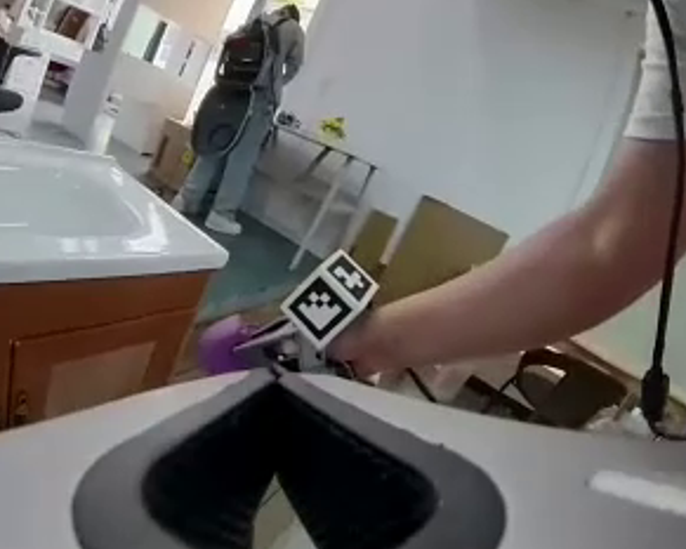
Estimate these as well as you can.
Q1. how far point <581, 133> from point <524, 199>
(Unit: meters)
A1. 0.57m

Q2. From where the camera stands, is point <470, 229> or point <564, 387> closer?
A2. point <564, 387>

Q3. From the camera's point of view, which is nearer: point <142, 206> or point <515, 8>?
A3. point <142, 206>

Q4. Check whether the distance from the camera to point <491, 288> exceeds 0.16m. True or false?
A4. true

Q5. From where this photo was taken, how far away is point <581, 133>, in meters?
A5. 2.06m

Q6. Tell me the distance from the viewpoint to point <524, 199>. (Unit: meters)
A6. 2.26m

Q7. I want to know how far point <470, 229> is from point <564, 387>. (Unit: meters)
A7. 1.12m

